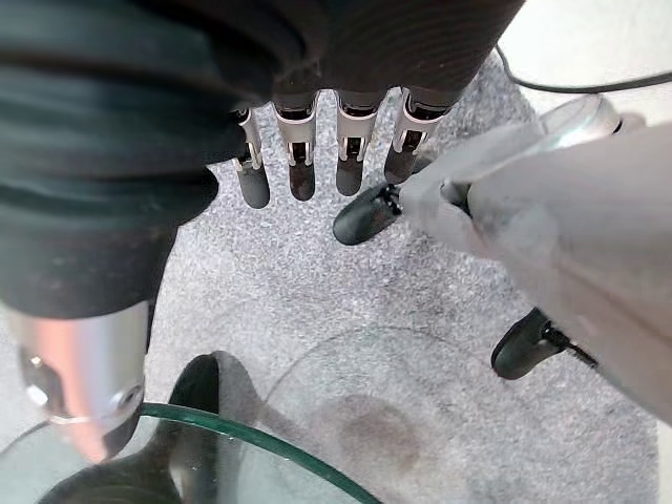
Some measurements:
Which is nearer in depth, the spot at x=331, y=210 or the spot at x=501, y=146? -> The spot at x=501, y=146.
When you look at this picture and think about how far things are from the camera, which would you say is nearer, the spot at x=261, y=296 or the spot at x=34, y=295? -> The spot at x=34, y=295.
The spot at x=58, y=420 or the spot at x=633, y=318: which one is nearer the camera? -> The spot at x=58, y=420.
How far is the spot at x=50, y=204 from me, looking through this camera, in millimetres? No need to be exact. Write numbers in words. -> Forty millimetres.
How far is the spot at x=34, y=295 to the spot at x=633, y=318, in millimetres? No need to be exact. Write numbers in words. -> One hundred twenty-nine millimetres.
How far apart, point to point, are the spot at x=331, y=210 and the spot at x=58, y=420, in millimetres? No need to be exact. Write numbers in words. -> Five hundred forty-eight millimetres.
